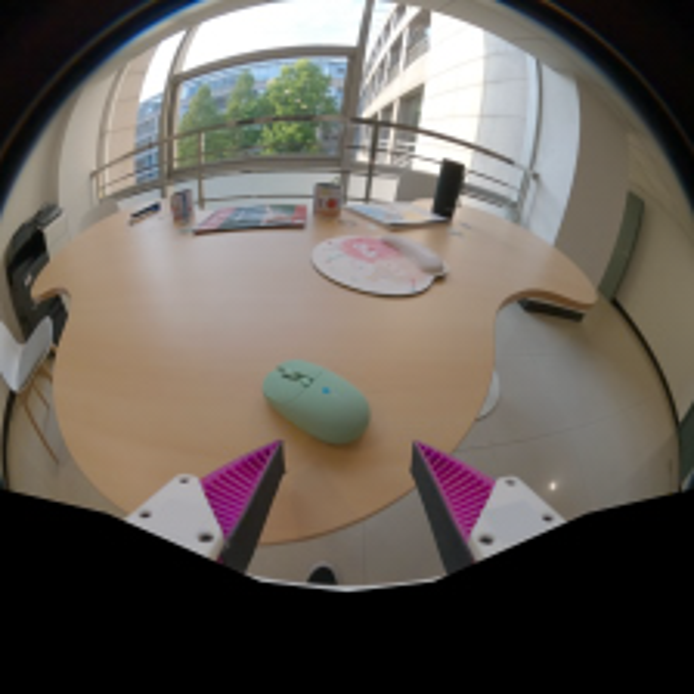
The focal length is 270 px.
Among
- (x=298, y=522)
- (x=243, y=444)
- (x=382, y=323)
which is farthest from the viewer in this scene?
(x=382, y=323)

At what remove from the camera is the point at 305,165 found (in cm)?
166.0

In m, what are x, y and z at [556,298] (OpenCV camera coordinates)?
(0.529, -0.119, 0.526)

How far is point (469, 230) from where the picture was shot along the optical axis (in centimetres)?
73.0

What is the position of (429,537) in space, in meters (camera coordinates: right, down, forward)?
(0.288, 0.676, 0.745)

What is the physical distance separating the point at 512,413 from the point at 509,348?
0.529m

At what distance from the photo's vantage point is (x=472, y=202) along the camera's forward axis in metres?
1.893

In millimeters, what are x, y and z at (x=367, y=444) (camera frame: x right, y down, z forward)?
(17, 84, 220)

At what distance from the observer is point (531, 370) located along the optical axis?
139.6 cm

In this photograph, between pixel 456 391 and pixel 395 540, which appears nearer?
pixel 456 391

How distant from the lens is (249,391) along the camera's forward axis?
246 millimetres

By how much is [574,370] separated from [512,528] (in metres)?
2.125

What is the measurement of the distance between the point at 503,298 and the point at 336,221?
1.392 ft

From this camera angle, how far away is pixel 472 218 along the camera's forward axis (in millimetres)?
887

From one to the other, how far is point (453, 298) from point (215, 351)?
1.157ft

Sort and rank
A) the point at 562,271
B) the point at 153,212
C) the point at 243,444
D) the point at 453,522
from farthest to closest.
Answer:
the point at 153,212, the point at 562,271, the point at 243,444, the point at 453,522

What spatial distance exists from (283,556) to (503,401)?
1.221 m

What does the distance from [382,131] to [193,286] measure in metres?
1.855

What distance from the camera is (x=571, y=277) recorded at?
0.659 m

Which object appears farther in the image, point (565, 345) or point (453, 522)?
point (565, 345)

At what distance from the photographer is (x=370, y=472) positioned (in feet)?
0.663

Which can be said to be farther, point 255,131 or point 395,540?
point 255,131

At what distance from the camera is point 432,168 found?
5.428 ft
